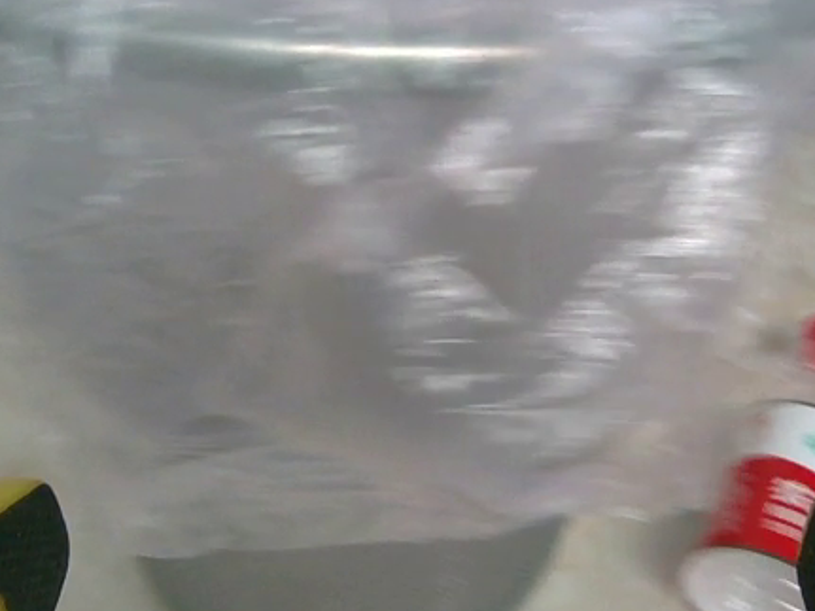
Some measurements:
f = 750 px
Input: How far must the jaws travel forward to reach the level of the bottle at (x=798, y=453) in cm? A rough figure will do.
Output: 18 cm
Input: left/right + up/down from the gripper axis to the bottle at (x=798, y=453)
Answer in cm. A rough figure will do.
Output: Right by 16 cm / down by 15 cm
